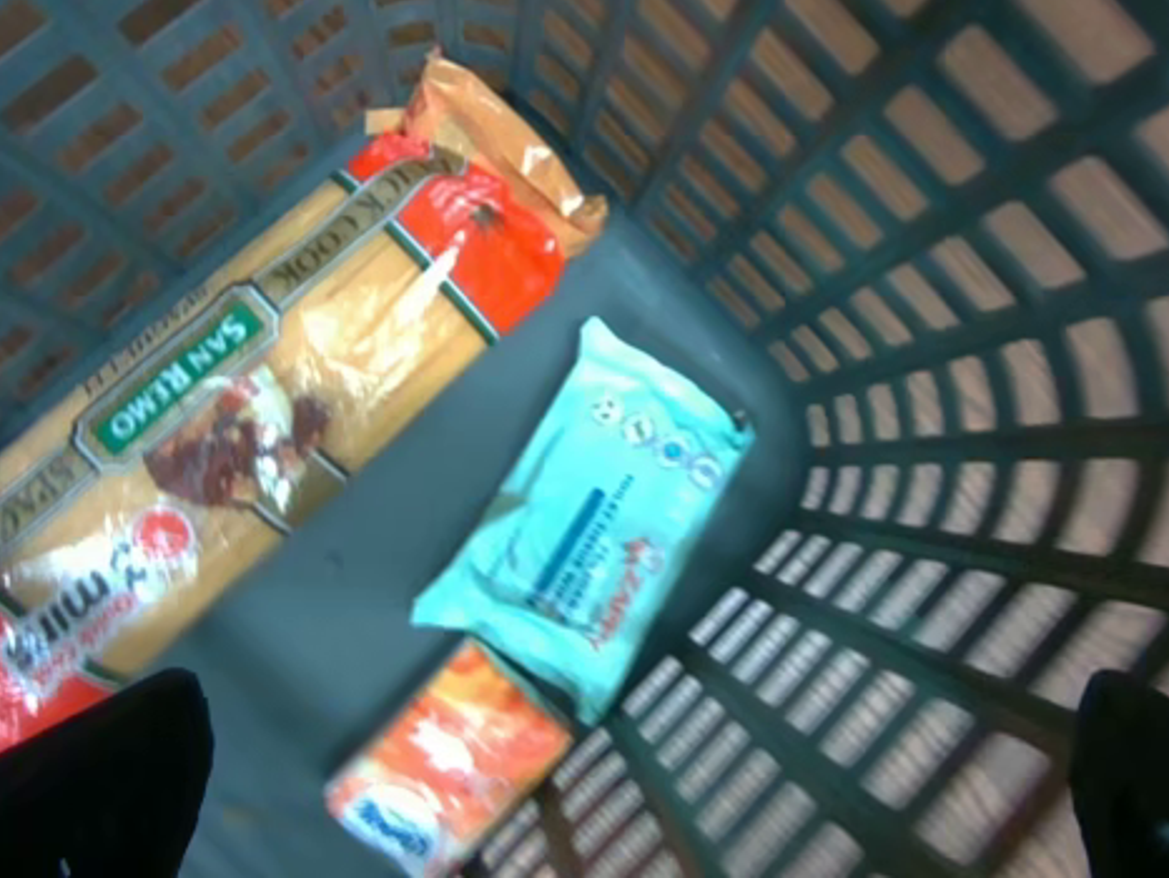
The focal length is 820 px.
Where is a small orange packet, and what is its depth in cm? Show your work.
Location: (420, 793)
Endpoints: (396, 719), (501, 820)
Span in pixels = √((501 - 396)² + (820 - 719)²) = 146 px
True span ≈ 5.2 cm
Depth = focal length · true span / span in pixels = 820 · 5.2 / 146 = 29.2 cm
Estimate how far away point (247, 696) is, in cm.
9.2
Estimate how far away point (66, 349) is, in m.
0.280
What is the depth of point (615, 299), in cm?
33.7
